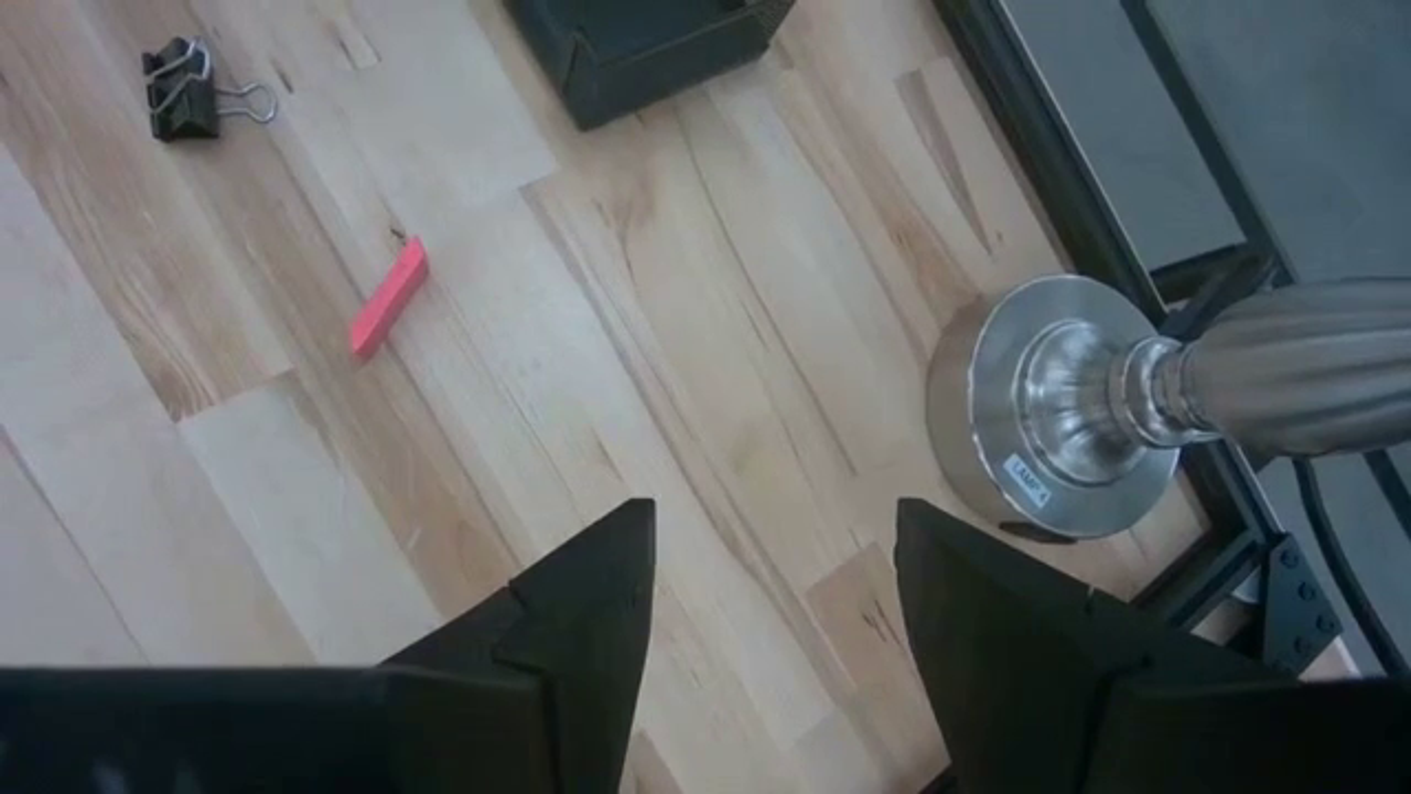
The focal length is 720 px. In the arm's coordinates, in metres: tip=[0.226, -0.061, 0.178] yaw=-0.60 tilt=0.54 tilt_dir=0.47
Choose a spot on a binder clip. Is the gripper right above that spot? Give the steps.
Binder clip: pixel (184, 95)
Spot straight below the gripper: (600, 494)
Gap right in the image: about -0.159 m
Gap up in the image: about 0.146 m
Image right, in the arm's axes = (cos(yaw), sin(yaw)) = (cos(-0.60), sin(-0.60)) = (0.825, -0.565)
Image up, in the arm's axes = (-sin(yaw), cos(yaw)) = (0.565, 0.825)
Move = gap right * image right + gap up * image up = -0.159 * (0.825, -0.565) + 0.146 * (0.565, 0.825) = (-0.049, 0.210) m
New position = tip + move = (0.226, -0.061) + (-0.049, 0.210) = (0.177, 0.149) m
Distance to move = sqrt((-0.049)^2 + 0.210^2) = 0.216 m
Lined up (within 0.02 m)? 0.216 >= 0.02, so no
